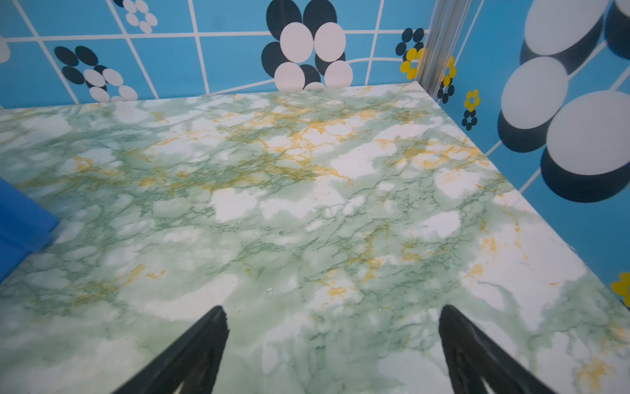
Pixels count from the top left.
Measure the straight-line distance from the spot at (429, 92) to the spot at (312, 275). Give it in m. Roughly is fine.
It's about 0.43 meters.

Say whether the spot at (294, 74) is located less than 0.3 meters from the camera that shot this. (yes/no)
No.

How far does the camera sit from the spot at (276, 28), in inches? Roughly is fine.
Roughly 14 inches.

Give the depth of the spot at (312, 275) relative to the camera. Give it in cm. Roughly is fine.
It's about 18 centimeters away.

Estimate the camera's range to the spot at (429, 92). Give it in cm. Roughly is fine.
That's 45 centimeters.

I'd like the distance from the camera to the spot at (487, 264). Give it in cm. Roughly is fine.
I'd say 19 centimeters.

